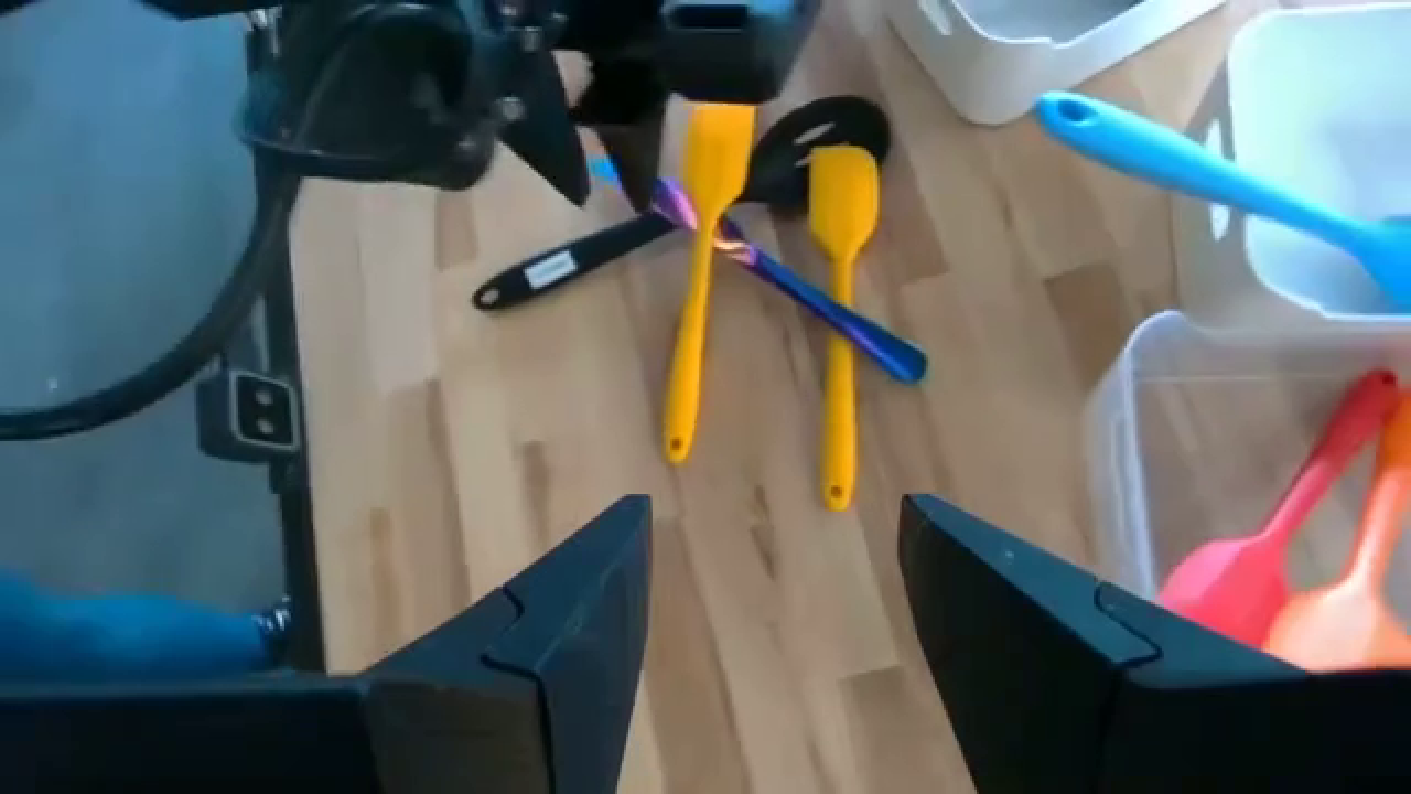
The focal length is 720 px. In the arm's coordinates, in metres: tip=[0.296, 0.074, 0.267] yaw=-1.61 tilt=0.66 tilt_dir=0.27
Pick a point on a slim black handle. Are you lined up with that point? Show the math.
Slim black handle: at (561, 265)
Where the gripper would land if lowered vertically: (862, 569)
Offset right in the image ≈ -0.167 m
Offset up in the image ≈ 0.175 m
Image right, in the arm's axes = (cos(yaw), sin(yaw)) = (cos(-1.61), sin(-1.61)) = (-0.039, -0.999)
Image up, in the arm's axes = (-sin(yaw), cos(yaw)) = (0.999, -0.039)
Move = offset right × image right + offset up × image up = -0.167 × (-0.039, -0.999) + 0.175 × (0.999, -0.039) = (0.181, 0.160) m
New position = tip + move = (0.296, 0.074) + (0.181, 0.160) = (0.477, 0.234) m
Distance to move = √(0.181² + 0.160²) = 0.242 m
Lined up (within 0.02 m)? 0.242 ≥ 0.02, so no
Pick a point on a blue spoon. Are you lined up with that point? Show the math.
Blue spoon: at (1118, 140)
Where the gripper would land if lowered vertically: (862, 569)
Offset right in the image ≈ 0.107 m
Offset up in the image ≈ 0.153 m
Image right, in the arm's axes = (cos(yaw), sin(yaw)) = (cos(-1.61), sin(-1.61)) = (-0.039, -0.999)
Image up, in the arm's axes = (-sin(yaw), cos(yaw)) = (0.999, -0.039)
Move = offset right × image right + offset up × image up = 0.107 × (-0.039, -0.999) + 0.153 × (0.999, -0.039) = (0.149, -0.113) m
New position = tip + move = (0.296, 0.074) + (0.149, -0.113) = (0.445, -0.039) m
Distance to move = √(0.149² + (-0.113)²) = 0.187 m
Lined up (within 0.02 m)? 0.187 ≥ 0.02, so no
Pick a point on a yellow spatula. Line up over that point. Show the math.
Yellow spatula: at (845, 188)
Where the gripper would land if lowered vertically: (862, 569)
Offset right in the image ≈ 0.001 m
Offset up in the image ≈ 0.209 m
Image right, in the arm's axes = (cos(yaw), sin(yaw)) = (cos(-1.61), sin(-1.61)) = (-0.039, -0.999)
Image up, in the arm's axes = (-sin(yaw), cos(yaw)) = (0.999, -0.039)
Move = offset right × image right + offset up × image up = 0.001 × (-0.039, -0.999) + 0.209 × (0.999, -0.039) = (0.209, -0.009) m
New position = tip + move = (0.296, 0.074) + (0.209, -0.009) = (0.505, 0.065) m
Distance to move = √(0.209² + (-0.009)²) = 0.209 m
Lined up to begin with (within 0.02 m)? 0.209 ≥ 0.02, so no
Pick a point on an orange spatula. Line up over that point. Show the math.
Orange spatula: at (1334, 631)
Where the gripper would land if lowered vertically: (862, 569)
Offset right in the image ≈ 0.171 m
Offset up in the image ≈ -0.024 m
Image right, in the arm's axes = (cos(yaw), sin(yaw)) = (cos(-1.61), sin(-1.61)) = (-0.039, -0.999)
Image up, in the arm's axes = (-sin(yaw), cos(yaw)) = (0.999, -0.039)
Move = offset right × image right + offset up × image up = 0.171 × (-0.039, -0.999) + (-0.024) × (0.999, -0.039) = (-0.031, -0.170) m
New position = tip + move = (0.296, 0.074) + (-0.031, -0.170) = (0.265, -0.096) m
Distance to move = √((-0.031)² + (-0.170)²) = 0.173 m
Lined up to begin with (within 0.02 m)? 0.173 ≥ 0.02, so no
